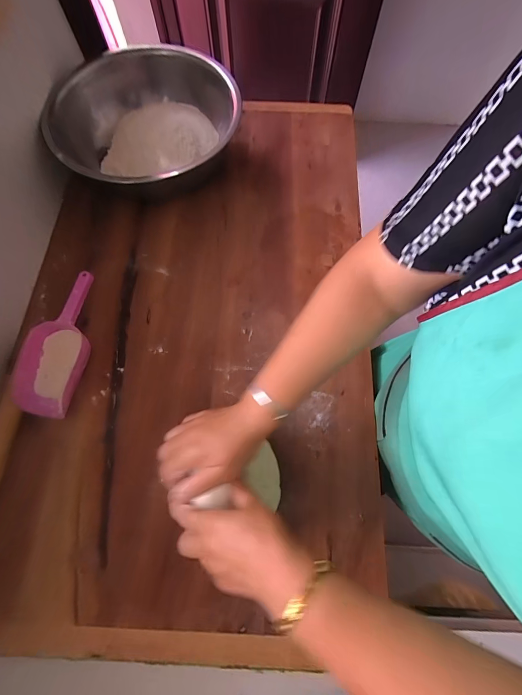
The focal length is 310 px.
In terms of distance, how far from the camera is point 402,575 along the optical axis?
0.748 meters

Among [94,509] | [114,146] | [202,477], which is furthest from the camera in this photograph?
[114,146]

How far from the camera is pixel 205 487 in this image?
1.021 feet

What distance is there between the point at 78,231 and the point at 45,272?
10.0cm

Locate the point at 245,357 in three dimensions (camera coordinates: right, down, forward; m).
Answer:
(-0.025, 0.016, 0.519)

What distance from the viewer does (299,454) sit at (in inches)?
18.11

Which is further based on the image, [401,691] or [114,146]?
[114,146]

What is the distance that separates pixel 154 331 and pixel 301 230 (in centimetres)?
34.2

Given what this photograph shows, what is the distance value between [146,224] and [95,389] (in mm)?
326

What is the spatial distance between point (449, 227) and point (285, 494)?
378mm

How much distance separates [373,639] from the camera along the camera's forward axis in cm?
22.3

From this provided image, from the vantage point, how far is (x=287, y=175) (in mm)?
648

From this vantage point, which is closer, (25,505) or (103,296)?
(25,505)

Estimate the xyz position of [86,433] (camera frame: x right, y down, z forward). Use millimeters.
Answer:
(-271, 134, 485)

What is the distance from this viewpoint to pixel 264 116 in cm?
72.3

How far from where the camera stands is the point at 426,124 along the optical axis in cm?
179.4

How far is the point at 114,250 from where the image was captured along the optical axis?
1.962 ft

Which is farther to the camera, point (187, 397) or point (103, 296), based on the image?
point (103, 296)

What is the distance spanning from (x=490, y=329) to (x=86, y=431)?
1.740 feet

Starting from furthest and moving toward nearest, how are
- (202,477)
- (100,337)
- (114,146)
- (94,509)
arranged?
(114,146)
(100,337)
(94,509)
(202,477)

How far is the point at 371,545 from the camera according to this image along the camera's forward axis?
0.436 metres

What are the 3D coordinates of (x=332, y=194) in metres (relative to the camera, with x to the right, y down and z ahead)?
(0.150, -0.319, 0.634)

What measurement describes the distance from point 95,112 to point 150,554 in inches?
30.26
